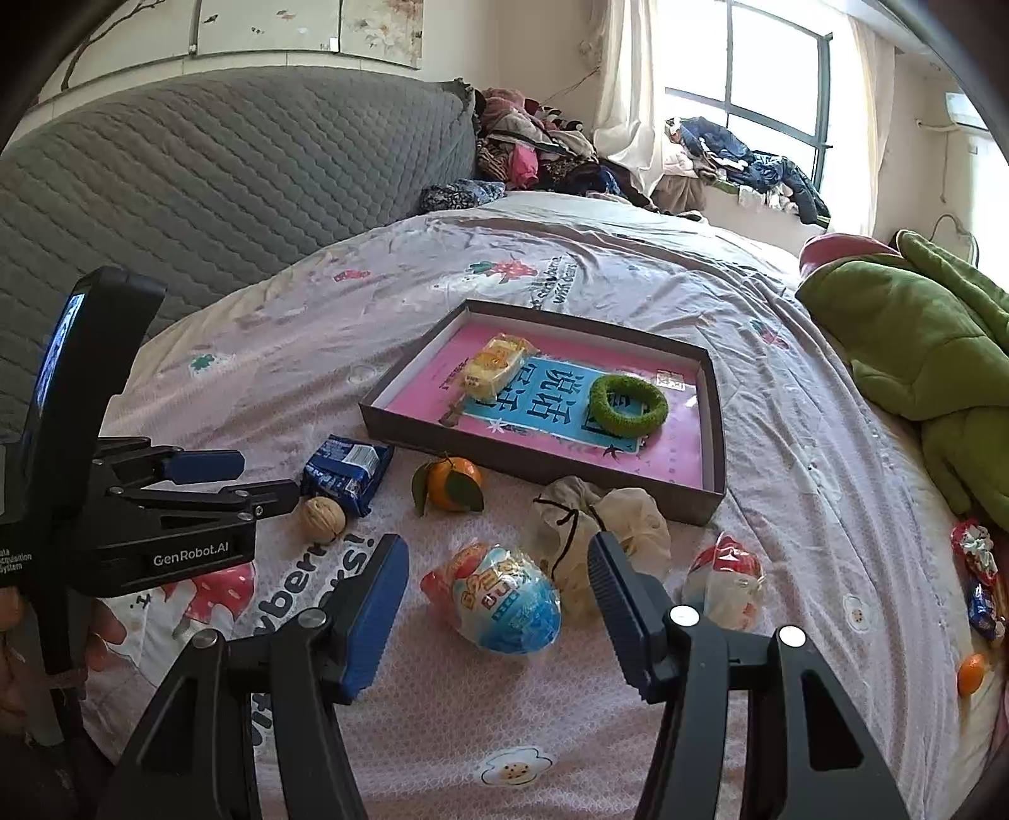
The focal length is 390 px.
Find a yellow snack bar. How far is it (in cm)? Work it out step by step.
Location: (499, 366)
Edges: (475, 354), (509, 382)
Size in pixels = √((509 - 475)² + (382 - 354)²) = 44 px
True size ≈ 4.3 cm
Depth = focal length · true size / size in pixels = 390 · 4.3 / 44 = 38.1 cm
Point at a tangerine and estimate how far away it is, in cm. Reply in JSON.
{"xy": [451, 483], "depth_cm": 25.3}
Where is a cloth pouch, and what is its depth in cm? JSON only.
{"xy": [636, 523], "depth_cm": 20.1}
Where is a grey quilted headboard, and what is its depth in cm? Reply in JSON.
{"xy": [221, 171], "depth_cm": 48.8}
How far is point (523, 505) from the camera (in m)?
0.270
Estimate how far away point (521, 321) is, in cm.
44.8
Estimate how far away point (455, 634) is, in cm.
19.0
